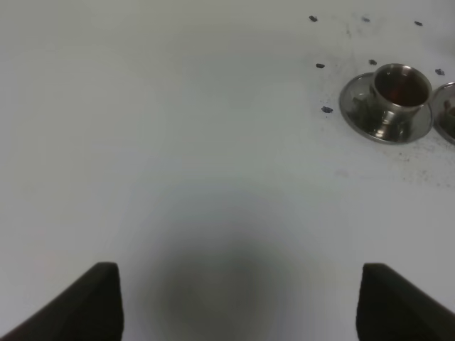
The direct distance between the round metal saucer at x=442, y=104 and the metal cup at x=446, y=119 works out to 0.020 metres.
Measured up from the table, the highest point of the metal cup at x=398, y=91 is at 0.040 metres.
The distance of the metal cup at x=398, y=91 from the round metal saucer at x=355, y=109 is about 0.043 metres.
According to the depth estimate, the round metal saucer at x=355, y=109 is 0.429 metres from the camera.
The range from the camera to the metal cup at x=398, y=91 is 0.424 metres.
